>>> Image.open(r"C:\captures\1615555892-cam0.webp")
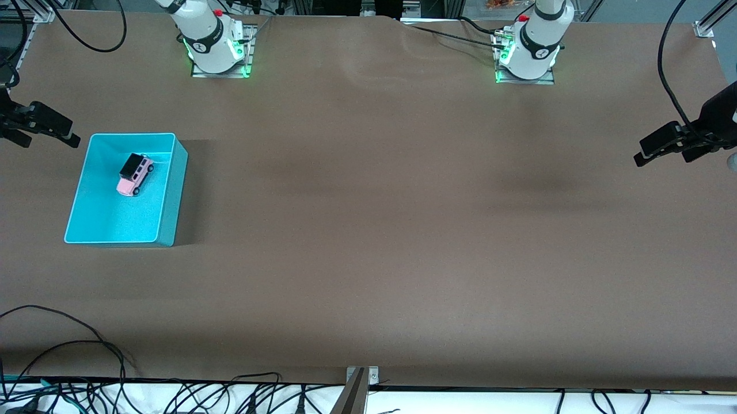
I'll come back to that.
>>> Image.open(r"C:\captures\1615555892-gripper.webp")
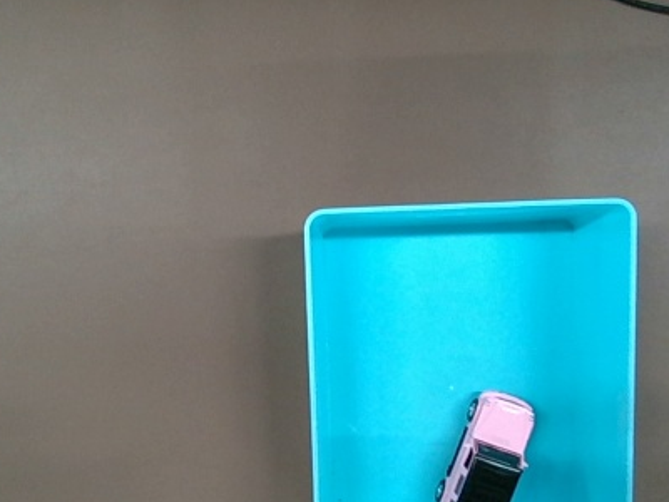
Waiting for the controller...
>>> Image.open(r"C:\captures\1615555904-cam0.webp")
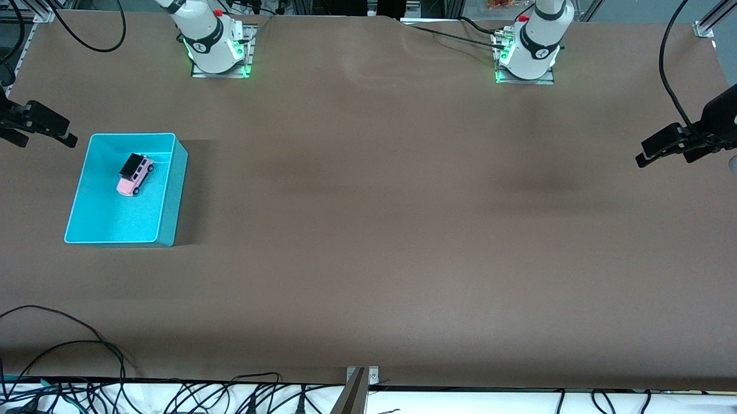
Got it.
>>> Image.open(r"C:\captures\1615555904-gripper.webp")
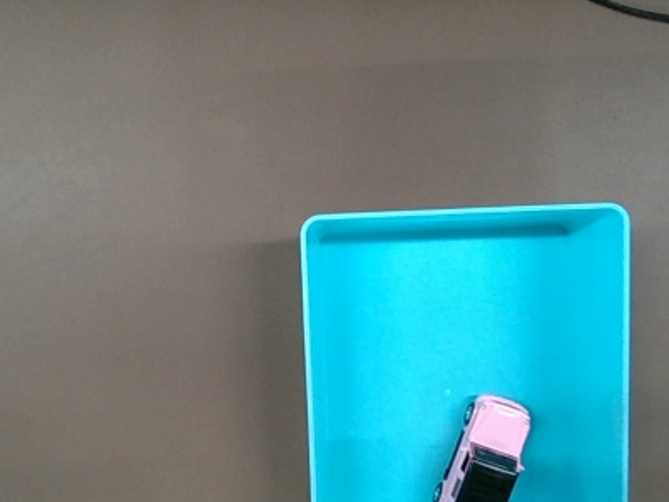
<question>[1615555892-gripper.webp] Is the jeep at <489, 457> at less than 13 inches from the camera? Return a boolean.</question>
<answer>false</answer>
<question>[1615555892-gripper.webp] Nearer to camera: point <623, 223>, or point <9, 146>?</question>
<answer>Depth-wise, of point <623, 223> and point <9, 146>, the nearer is point <623, 223>.</answer>
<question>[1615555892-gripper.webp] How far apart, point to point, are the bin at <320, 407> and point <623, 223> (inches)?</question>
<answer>A string stretched from the bin at <320, 407> to point <623, 223> would measure 10.0 inches.</answer>
